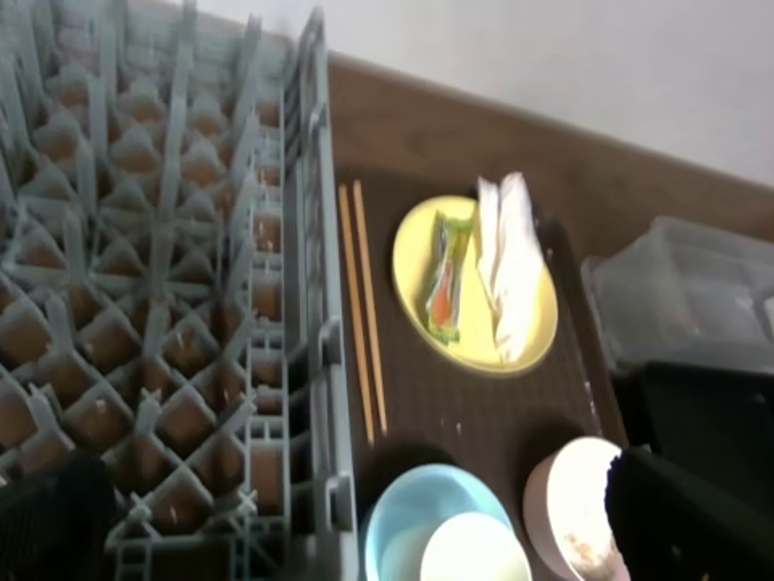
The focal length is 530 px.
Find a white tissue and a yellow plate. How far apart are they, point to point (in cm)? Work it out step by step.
White tissue: at (511, 265), depth ~ 52.4 cm
Yellow plate: at (474, 354), depth ~ 48.6 cm
Difference in the image plane ~ 9.6 cm
Depth difference = 52.4 - 48.6 = 3.8 cm
Straight-line distance = sqrt(difference in the image plane**2 + depth difference**2) = sqrt(9.6**2 + 3.8**2) = 10.3 cm
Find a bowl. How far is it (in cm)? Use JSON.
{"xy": [565, 491], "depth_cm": 44.2}
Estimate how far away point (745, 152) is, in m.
0.801
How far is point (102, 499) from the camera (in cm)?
9.3
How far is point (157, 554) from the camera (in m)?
0.318
